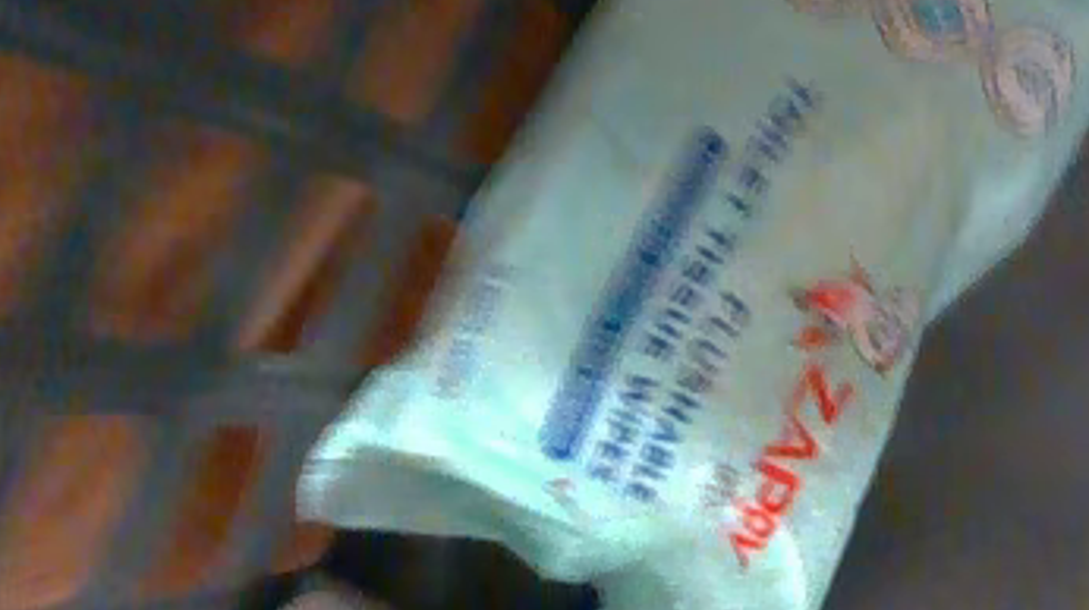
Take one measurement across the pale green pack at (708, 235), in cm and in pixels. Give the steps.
Actual size ≈ 6.0 cm
Opposite edges: (527, 129), (910, 353)
Size in the image = √((910 − 527)² + (353 − 129)²) = 444 px
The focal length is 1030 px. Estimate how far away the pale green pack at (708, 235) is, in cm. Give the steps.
Distance = focal length × actual size ÷ size in the image = 1030 × 6.0 ÷ 444 = 13.9 cm
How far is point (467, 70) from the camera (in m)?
0.145
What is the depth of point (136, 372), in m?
0.119
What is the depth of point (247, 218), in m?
0.123
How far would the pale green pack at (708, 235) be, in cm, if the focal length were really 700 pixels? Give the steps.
Distance = focal length × actual size ÷ size in the image = 700 × 6.0 ÷ 444 = 9.5 cm
